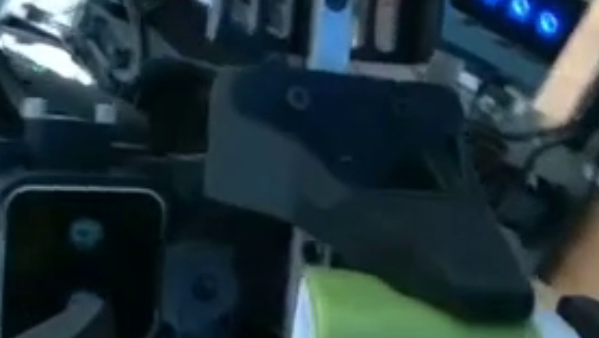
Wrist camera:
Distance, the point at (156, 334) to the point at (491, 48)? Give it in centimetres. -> 237.9 centimetres
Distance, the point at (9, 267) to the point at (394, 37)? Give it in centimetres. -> 11.1 centimetres
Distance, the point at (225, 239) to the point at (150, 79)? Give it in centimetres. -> 12.5 centimetres
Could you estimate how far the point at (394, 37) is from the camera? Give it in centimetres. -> 18.5 centimetres
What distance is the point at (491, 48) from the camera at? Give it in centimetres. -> 241.6 centimetres
